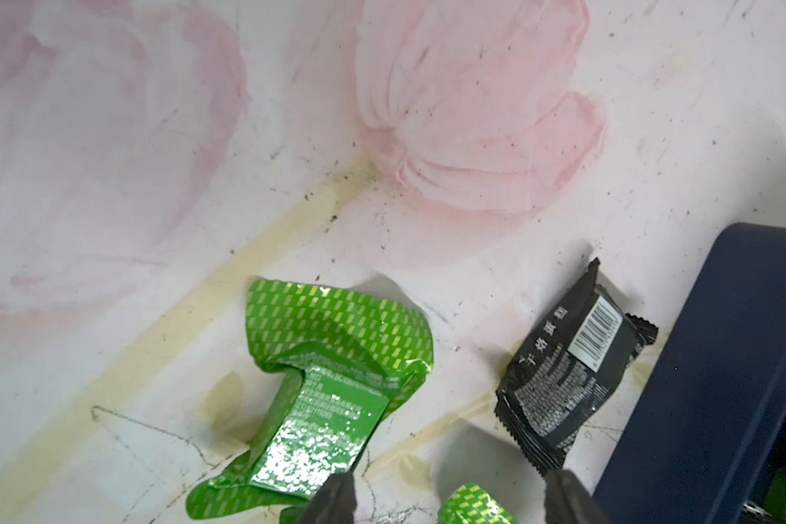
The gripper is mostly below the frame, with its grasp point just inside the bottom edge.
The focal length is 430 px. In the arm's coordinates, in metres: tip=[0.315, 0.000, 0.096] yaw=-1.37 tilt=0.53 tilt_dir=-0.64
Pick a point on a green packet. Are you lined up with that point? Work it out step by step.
Green packet: pixel (350, 345)
Spot straight below the gripper: (378, 381)
Gap right in the picture ≈ -0.008 m
Gap up in the picture ≈ 0.011 m
Picture right, in the arm's axes = (cos(yaw), sin(yaw)) = (cos(-1.37), sin(-1.37)) = (0.199, -0.980)
Picture up, in the arm's axes = (-sin(yaw), cos(yaw)) = (0.980, 0.199)
Move = gap right × picture right + gap up × picture up = -0.008 × (0.199, -0.980) + 0.011 × (0.980, 0.199) = (0.009, 0.010) m
Target = tip + move = (0.315, 0.000) + (0.009, 0.010) = (0.324, 0.010) m
Length of the move = √(0.009² + 0.010²) = 0.013 m
Lined up (within 0.02 m)? 0.013 < 0.02, so yes
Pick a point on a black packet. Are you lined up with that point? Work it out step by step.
Black packet: pixel (576, 352)
Spot straight below the gripper: (378, 381)
Gap right in the picture ≈ 0.082 m
Gap up in the picture ≈ 0.001 m
Picture right, in the arm's axes = (cos(yaw), sin(yaw)) = (cos(-1.37), sin(-1.37)) = (0.199, -0.980)
Picture up, in the arm's axes = (-sin(yaw), cos(yaw)) = (0.980, 0.199)
Move = gap right × picture right + gap up × picture up = 0.082 × (0.199, -0.980) + 0.001 × (0.980, 0.199) = (0.017, -0.080) m
Target = tip + move = (0.315, 0.000) + (0.017, -0.080) = (0.332, -0.080) m
Length of the move = √(0.017² + (-0.080)²) = 0.082 m
Lined up (within 0.02 m)? 0.082 ≥ 0.02, so no
